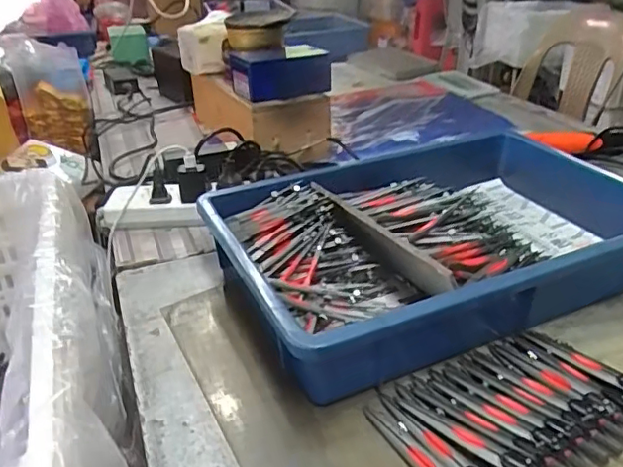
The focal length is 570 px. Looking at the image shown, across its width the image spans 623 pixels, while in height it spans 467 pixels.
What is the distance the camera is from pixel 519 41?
2.62m

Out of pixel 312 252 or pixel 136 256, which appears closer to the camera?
pixel 312 252

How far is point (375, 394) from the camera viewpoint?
0.46 m

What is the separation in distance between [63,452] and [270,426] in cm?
17.3

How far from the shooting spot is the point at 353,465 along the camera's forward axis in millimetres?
396

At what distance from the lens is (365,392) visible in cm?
45.7

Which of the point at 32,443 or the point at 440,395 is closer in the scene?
the point at 32,443

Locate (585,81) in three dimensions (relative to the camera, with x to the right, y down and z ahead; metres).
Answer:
(0.674, -0.374, 1.374)

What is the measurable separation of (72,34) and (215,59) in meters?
0.87

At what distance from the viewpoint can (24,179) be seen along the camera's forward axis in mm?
645

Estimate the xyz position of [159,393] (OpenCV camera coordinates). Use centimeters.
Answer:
(-12.3, 13.0, 46.4)

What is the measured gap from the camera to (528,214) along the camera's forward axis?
27.45 inches

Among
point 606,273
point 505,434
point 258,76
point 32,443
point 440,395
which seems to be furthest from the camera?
point 258,76

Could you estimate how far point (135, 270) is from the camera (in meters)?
0.63

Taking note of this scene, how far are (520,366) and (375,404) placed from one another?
124 millimetres

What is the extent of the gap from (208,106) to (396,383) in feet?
2.46

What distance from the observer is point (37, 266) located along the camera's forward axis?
472 mm

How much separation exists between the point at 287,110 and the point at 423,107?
33.9 cm

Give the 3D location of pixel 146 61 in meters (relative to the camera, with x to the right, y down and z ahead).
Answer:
(-0.406, -0.422, 1.400)

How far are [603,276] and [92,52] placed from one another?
1541 millimetres

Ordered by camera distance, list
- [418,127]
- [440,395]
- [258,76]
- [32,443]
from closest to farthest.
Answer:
[32,443] → [440,395] → [258,76] → [418,127]

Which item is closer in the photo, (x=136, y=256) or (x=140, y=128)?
(x=136, y=256)

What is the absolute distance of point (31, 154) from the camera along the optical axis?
101.5 centimetres
